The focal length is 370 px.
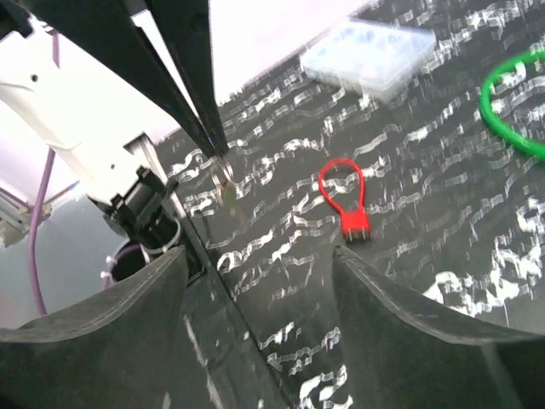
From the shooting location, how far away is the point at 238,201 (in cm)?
57.5

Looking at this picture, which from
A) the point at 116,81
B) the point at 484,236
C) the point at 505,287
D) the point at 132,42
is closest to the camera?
the point at 132,42

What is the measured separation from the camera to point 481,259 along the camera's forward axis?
39.7cm

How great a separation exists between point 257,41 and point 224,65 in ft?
0.28

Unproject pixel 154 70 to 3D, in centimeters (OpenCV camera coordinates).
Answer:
(-4.5, -5.2, 14.1)

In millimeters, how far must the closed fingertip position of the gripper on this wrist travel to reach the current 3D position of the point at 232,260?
365

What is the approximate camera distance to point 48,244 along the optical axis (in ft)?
2.21

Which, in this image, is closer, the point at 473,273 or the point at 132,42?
the point at 132,42

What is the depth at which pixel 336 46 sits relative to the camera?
2.251ft

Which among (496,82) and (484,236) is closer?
(484,236)

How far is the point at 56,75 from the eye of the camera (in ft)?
1.14

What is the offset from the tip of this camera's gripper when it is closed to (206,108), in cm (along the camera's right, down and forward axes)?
(-1.8, -6.3, 1.8)

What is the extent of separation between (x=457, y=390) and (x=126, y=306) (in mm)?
69

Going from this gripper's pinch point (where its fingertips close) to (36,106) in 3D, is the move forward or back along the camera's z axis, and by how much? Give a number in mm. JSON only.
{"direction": "forward", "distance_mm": 192}

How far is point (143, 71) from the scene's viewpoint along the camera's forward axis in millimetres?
139

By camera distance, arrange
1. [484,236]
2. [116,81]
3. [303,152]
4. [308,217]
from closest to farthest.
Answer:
[484,236]
[308,217]
[303,152]
[116,81]

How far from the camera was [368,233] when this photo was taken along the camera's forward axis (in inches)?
17.71

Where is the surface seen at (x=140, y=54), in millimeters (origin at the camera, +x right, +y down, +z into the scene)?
(-48, -55, 133)

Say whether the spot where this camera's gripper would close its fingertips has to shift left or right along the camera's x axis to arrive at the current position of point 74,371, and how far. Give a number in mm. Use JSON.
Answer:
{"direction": "left", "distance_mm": 22}

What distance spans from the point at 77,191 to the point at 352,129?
1.852 feet

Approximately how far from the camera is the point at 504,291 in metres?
0.37

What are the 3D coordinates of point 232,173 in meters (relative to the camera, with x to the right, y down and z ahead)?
(-0.068, -0.052, 0.618)

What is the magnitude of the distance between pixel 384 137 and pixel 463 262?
229mm

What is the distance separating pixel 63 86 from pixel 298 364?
1.213 ft

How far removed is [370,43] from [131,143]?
521 mm

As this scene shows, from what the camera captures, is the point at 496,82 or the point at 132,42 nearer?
the point at 132,42

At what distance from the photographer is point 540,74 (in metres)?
0.53
